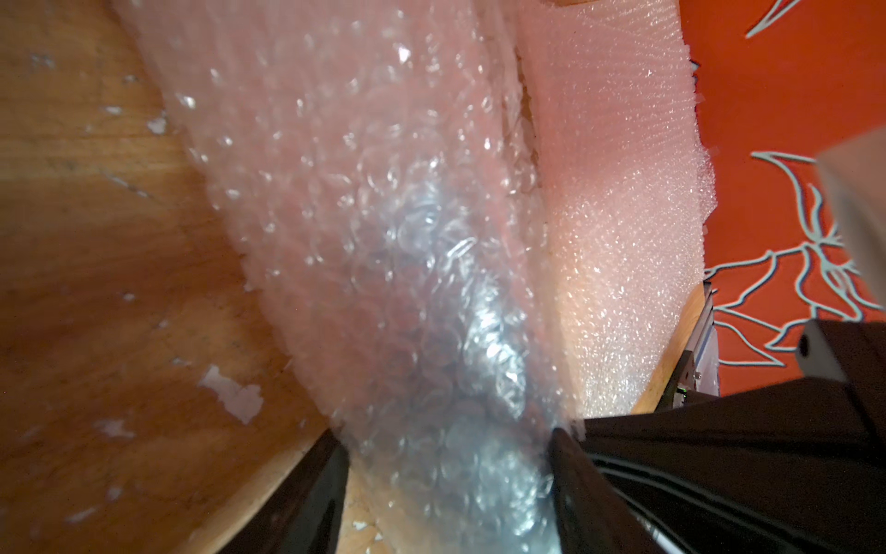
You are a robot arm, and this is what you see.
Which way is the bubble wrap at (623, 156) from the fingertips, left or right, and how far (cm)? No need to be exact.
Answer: right 14 cm
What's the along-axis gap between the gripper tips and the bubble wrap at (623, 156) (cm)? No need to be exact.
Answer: 20 cm
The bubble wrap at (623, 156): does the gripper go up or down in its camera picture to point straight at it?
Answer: up
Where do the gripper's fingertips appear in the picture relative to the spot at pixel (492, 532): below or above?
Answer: above
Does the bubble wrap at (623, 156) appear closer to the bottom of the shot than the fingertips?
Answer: no
